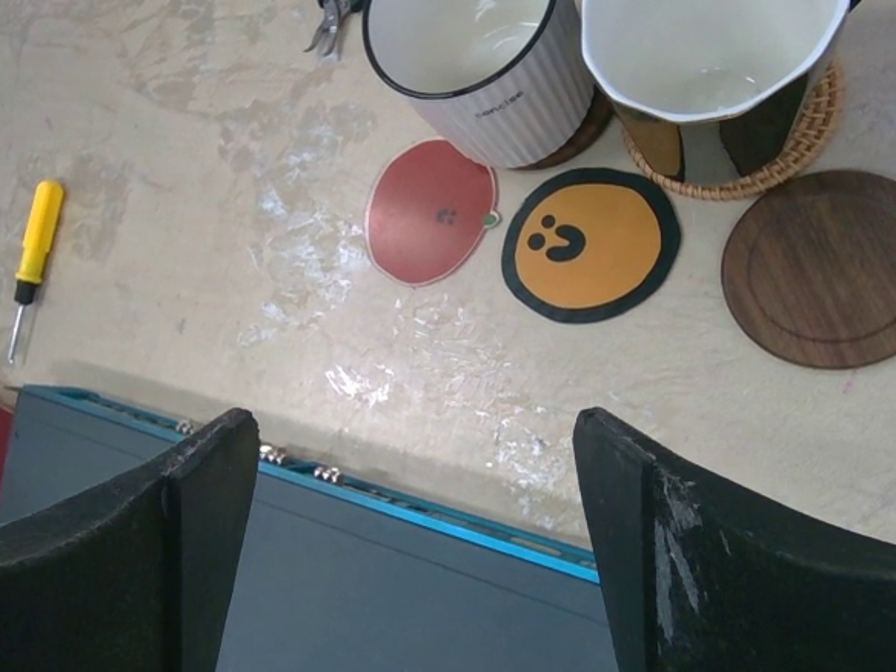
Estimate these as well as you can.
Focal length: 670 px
Q1. Would a gripper starting at the right edge of the image have less or more risk of hitting the cork coaster at <819, 120> than one at the left edge?
A1. More.

Q2. Stitching this image onto the left end of a panorama, would the cork coaster at <819, 120> sit nearer the stitch line than the far edge?
A2. Yes.

